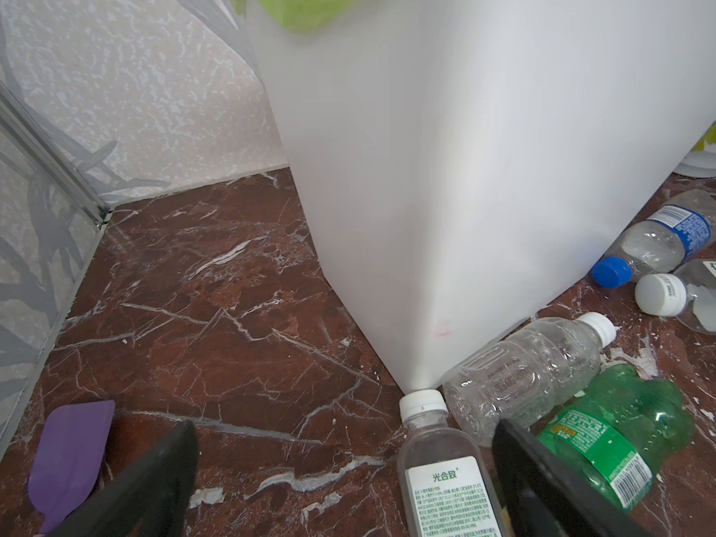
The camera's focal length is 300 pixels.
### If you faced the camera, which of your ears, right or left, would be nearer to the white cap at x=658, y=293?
Left.

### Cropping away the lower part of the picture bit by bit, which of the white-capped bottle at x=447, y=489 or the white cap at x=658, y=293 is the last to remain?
The white cap.

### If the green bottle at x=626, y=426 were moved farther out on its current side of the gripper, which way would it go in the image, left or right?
Right.

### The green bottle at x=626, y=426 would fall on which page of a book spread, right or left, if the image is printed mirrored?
Left.

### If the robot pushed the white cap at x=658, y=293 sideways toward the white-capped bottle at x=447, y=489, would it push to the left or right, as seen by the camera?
Left.

